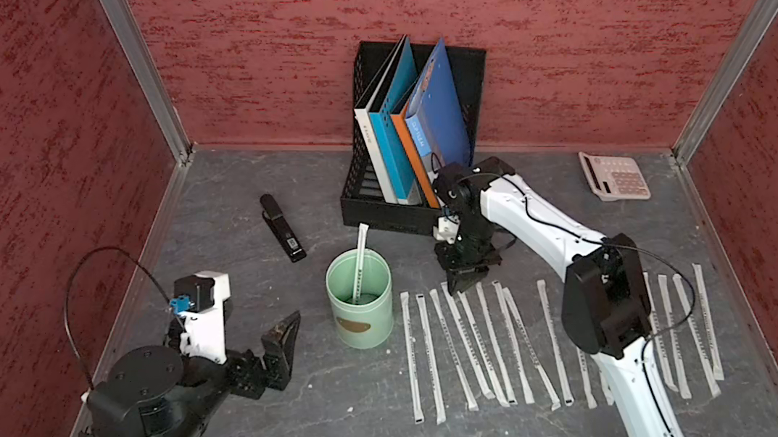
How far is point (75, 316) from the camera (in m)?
0.883
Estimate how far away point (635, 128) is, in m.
1.213
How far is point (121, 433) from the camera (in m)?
0.419
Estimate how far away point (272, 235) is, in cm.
107.1
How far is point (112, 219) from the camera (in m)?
0.996
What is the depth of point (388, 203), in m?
1.023
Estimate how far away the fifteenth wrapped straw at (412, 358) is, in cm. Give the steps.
Opposite edges: (403, 290), (421, 425)
Real size ≈ 23.7 cm
Apparent size = √((421 − 403)² + (425 − 290)²) = 136 px
Focal length ≈ 520 px
Depth = focal length × real size / apparent size = 520 × 23.7 / 136 = 90.6 cm
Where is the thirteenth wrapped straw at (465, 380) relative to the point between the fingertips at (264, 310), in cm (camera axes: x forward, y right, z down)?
24.3, 27.4, 16.9
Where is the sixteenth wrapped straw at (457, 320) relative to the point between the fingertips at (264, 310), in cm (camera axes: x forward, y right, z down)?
31.3, 26.7, 8.5
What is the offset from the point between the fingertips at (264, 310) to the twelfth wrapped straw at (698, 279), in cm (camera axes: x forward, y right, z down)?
36.5, 73.5, 1.8
